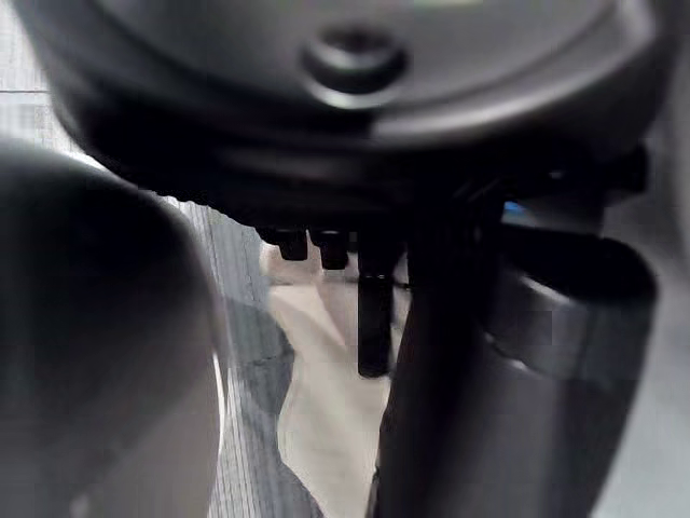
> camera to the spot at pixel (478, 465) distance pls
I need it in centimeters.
4.8 centimeters
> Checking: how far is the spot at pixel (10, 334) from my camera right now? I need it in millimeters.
87 millimeters
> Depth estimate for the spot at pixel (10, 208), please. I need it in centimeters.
10.9 centimeters
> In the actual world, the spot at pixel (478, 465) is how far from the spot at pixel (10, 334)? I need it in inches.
4.8 inches
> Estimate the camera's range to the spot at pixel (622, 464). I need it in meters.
0.064 meters
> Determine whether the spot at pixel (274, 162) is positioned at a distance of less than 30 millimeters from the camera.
no
